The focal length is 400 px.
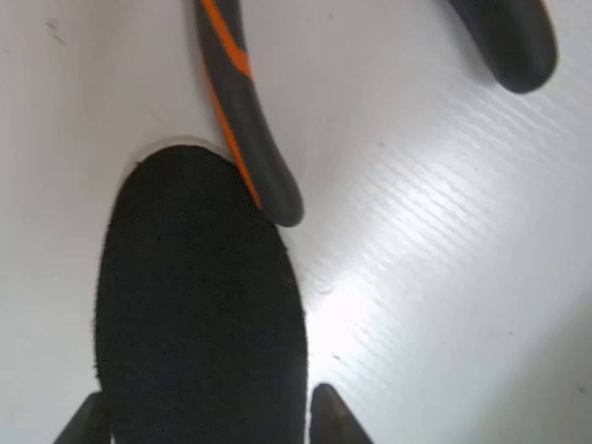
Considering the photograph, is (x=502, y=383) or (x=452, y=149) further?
(x=502, y=383)

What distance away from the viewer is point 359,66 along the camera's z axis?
0.14 meters

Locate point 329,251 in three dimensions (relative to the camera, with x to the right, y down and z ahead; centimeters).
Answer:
(1.0, 0.9, 15.3)

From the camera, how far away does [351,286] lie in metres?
0.16

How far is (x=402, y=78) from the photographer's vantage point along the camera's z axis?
0.461 ft

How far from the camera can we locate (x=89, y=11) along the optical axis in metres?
0.12

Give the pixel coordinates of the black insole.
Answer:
(202, 331)

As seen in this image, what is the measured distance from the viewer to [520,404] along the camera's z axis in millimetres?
171

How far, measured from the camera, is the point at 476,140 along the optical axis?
149 millimetres

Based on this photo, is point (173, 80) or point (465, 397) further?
point (465, 397)

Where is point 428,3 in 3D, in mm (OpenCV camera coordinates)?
(40, -65, 135)

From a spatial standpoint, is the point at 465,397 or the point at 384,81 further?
the point at 465,397

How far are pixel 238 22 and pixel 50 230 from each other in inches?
3.99

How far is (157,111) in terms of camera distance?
0.436 feet

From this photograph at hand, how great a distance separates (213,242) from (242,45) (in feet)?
0.20

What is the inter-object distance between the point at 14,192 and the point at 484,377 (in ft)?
0.61

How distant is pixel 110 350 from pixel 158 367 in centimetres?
2.0

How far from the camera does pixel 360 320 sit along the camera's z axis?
160 mm
